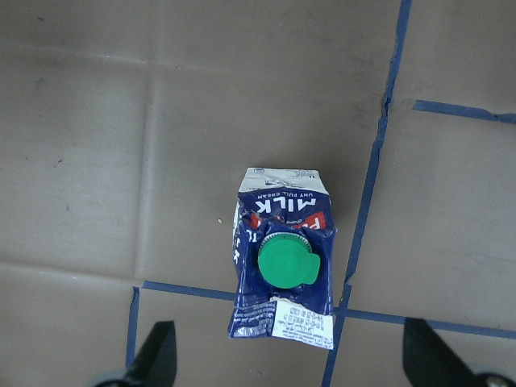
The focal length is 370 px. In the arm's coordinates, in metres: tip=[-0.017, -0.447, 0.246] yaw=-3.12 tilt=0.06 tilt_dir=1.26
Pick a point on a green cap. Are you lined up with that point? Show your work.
Green cap: at (287, 262)
Spot straight below the gripper: (283, 278)
Error right in the image ≈ 0.002 m
Error up in the image ≈ 0.010 m
Image right, in the arm's axes = (cos(yaw), sin(yaw)) = (cos(-3.12), sin(-3.12)) = (-1.000, -0.022)
Image up, in the arm's axes = (-sin(yaw), cos(yaw)) = (0.022, -1.000)
Move = error right · image right + error up · image up = 0.002 · (-1.000, -0.022) + 0.010 · (0.022, -1.000) = (-0.002, -0.010) m
New position = tip + move = (-0.017, -0.447) + (-0.002, -0.010) = (-0.019, -0.457) m
Length of the move = √((-0.002)² + (-0.010)²) = 0.010 m
Lined up (within 0.02 m)? 0.010 < 0.02, so yes
